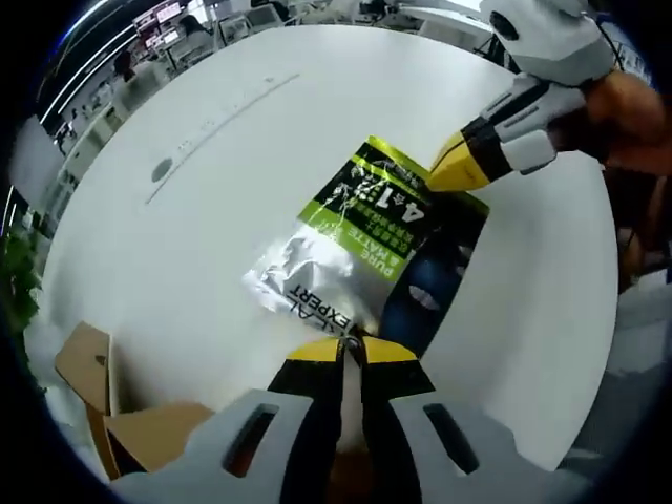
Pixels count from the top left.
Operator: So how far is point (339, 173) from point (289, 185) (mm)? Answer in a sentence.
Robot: The Euclidean distance from point (339, 173) to point (289, 185) measures 43 mm.
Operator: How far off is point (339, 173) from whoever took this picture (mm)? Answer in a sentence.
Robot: Point (339, 173) appears at a camera distance of 167 mm.
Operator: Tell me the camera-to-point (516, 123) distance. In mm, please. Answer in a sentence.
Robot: Measured from the camera, point (516, 123) is 85 mm away.
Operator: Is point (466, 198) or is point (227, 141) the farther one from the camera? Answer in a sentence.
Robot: Between point (466, 198) and point (227, 141), the more distant from the lens is point (227, 141).
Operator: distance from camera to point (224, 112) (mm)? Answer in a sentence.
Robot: Measured from the camera, point (224, 112) is 239 mm away.
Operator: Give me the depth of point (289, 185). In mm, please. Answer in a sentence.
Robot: The camera sees point (289, 185) at a depth of 175 mm.
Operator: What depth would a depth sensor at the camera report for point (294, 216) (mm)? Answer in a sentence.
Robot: Measured from the camera, point (294, 216) is 162 mm away.
